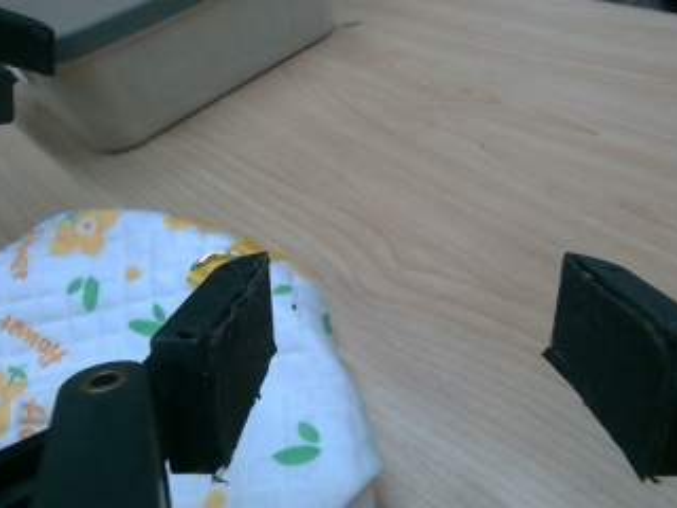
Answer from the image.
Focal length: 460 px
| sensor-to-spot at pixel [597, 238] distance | 230 millimetres |
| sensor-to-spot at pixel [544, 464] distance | 167 millimetres |
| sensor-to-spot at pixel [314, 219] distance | 275 millimetres |
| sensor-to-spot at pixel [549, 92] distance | 320 millimetres |
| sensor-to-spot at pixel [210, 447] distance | 72 millimetres |
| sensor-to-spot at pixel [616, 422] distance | 76 millimetres |
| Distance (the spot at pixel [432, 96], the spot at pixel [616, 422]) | 303 millimetres |
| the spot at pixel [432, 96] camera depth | 340 millimetres |
